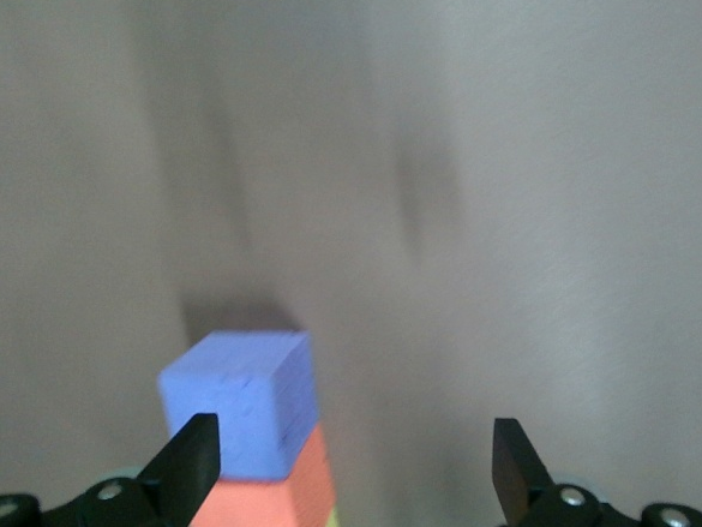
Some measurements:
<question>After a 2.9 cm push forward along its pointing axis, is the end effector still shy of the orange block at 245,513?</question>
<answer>yep</answer>
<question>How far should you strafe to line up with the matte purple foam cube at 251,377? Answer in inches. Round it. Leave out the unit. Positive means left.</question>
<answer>2</answer>
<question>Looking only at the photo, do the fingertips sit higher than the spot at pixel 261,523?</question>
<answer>yep</answer>
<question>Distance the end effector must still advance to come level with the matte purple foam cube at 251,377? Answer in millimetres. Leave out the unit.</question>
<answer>64</answer>
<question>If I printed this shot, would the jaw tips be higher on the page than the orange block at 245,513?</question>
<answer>yep</answer>
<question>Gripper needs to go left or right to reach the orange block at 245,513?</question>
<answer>left</answer>
